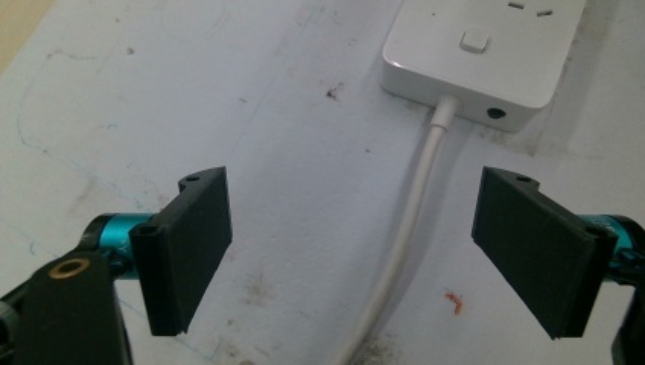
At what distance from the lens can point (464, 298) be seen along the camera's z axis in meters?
0.164

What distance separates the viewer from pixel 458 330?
0.160 metres

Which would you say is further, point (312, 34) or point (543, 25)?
point (312, 34)

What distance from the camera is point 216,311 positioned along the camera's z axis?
17.9 cm

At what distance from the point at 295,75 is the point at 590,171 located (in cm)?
17.4

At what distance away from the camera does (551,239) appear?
7.3 centimetres

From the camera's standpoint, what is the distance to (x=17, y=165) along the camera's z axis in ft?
0.743

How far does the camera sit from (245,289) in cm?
18.0

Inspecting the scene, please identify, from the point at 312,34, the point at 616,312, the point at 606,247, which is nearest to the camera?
the point at 606,247

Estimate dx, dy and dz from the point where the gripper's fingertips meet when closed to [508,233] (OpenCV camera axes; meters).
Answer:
(0.040, 0.007, -0.024)

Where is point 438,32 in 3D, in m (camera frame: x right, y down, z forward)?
(0.062, -0.078, 0.171)

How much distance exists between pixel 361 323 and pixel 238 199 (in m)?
0.097

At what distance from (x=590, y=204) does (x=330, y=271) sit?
13.8 cm

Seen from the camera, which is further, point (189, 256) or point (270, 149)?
point (270, 149)

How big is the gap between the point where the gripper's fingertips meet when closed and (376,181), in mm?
76

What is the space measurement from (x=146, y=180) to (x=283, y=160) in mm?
89

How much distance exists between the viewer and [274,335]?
6.76 inches

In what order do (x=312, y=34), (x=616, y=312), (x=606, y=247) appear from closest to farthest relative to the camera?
(x=606, y=247)
(x=616, y=312)
(x=312, y=34)

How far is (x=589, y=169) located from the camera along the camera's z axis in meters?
0.171

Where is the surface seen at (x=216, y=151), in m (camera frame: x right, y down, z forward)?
(-0.065, -0.019, 0.206)

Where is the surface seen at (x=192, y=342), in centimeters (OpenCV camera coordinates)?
(-6.9, 8.7, 17.7)

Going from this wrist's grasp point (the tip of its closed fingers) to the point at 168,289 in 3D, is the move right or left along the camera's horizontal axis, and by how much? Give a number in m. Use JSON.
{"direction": "left", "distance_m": 0.044}

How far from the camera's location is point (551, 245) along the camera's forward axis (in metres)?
0.073

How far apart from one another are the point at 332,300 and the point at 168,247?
120 mm

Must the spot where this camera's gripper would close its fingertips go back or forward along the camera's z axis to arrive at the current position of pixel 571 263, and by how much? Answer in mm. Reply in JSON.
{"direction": "back", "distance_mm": 46}
